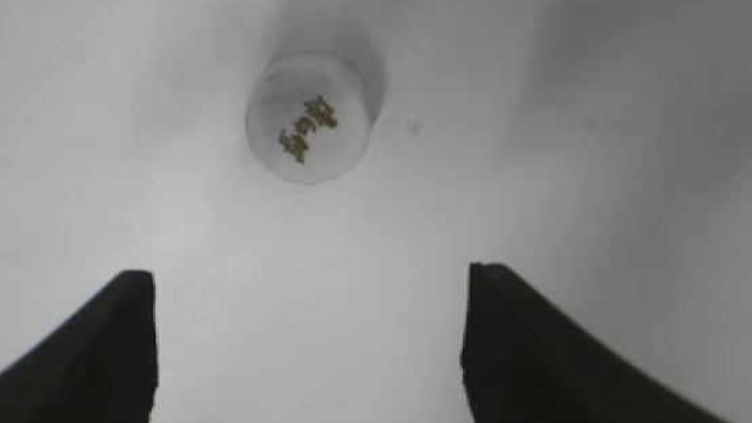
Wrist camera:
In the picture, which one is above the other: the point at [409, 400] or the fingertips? The fingertips.
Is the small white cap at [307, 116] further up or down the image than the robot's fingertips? Up.
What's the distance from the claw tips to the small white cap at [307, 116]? 43mm.
